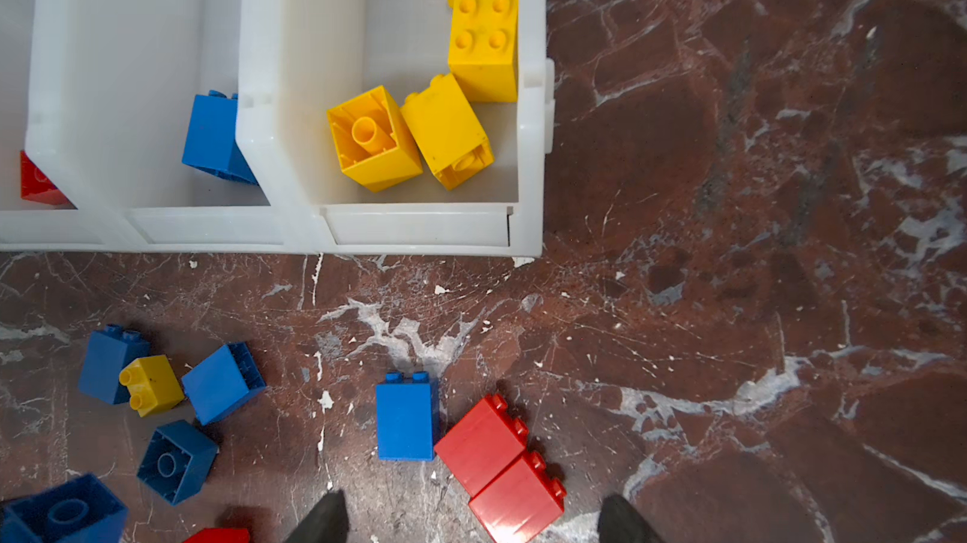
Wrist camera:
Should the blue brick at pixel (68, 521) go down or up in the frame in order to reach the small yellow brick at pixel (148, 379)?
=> Up
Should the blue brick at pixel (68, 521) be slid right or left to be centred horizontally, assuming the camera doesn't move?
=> Right
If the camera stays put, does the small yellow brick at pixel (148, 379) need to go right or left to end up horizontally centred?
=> Right
